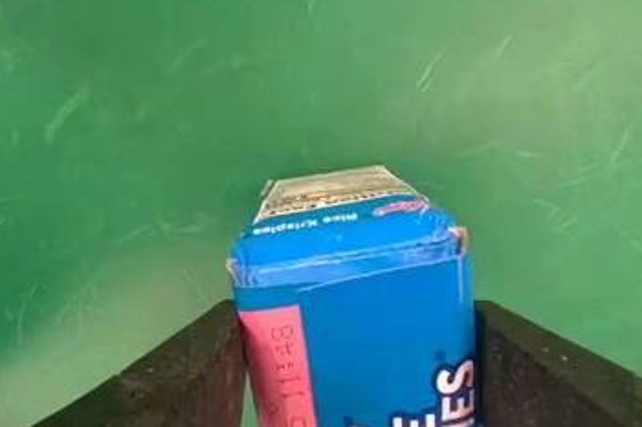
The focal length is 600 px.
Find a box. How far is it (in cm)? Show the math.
Pixel: (349, 262)
Endpoints: (251, 372), (473, 351)
Span in pixels = √((473 − 251)² + (372 − 351)²) = 223 px
True span ≈ 3.6 cm
Distance from the camera = focal length × true span ÷ span in pixels = 600 × 3.6 ÷ 223 = 9.7 cm
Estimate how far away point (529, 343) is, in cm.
8.5
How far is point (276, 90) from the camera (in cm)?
21.2
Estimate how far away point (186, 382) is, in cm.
7.2
